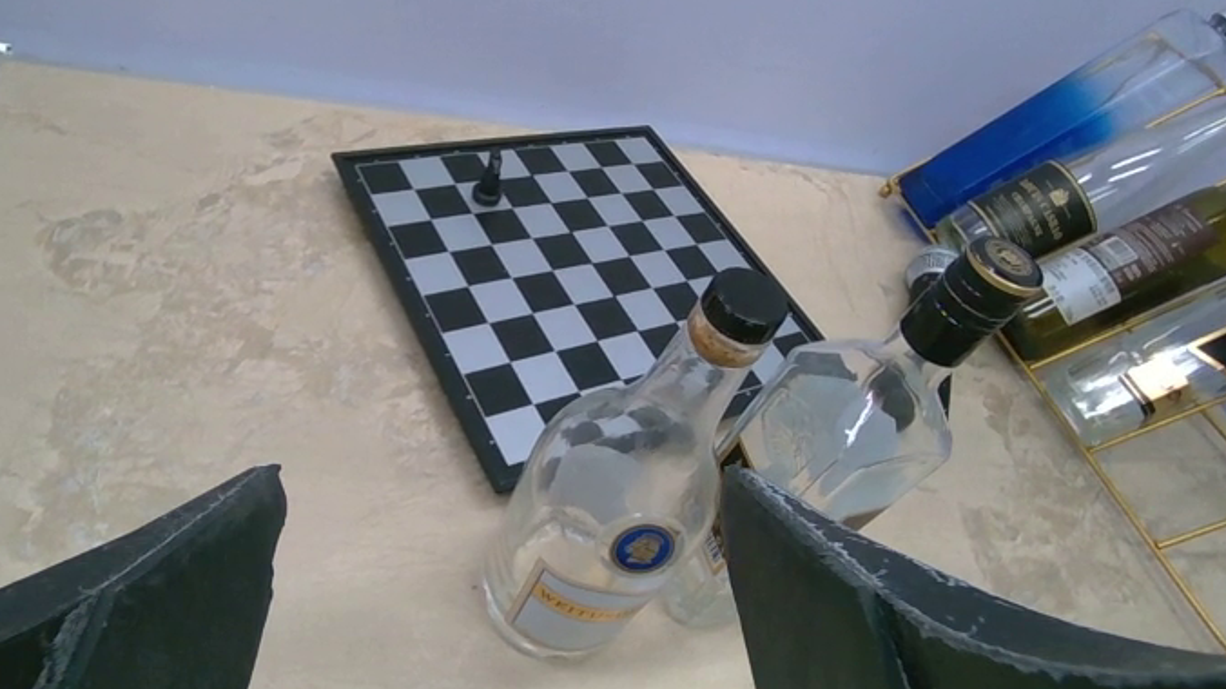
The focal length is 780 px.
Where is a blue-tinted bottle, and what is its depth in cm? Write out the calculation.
Position in the image: (1143, 78)
Opposite edges: (1065, 76), (1105, 143)
Apparent span = sqrt((1105 - 1065)**2 + (143 - 76)**2) = 78 px
True span ~ 7.4 cm
Depth = focal length * true span / apparent span = 780 * 7.4 / 78 = 74.0 cm
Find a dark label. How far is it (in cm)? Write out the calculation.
Position in the image: (1036, 209)
Opposite edges: (1016, 178), (1053, 249)
Apparent span = sqrt((1053 - 1016)**2 + (249 - 178)**2) = 80 px
True span ~ 7.1 cm
Depth = focal length * true span / apparent span = 780 * 7.1 / 80 = 69.2 cm
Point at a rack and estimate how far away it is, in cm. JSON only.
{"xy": [1217, 87], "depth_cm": 70.0}
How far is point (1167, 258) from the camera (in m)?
0.625
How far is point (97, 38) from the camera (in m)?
0.644
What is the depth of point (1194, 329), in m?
0.598
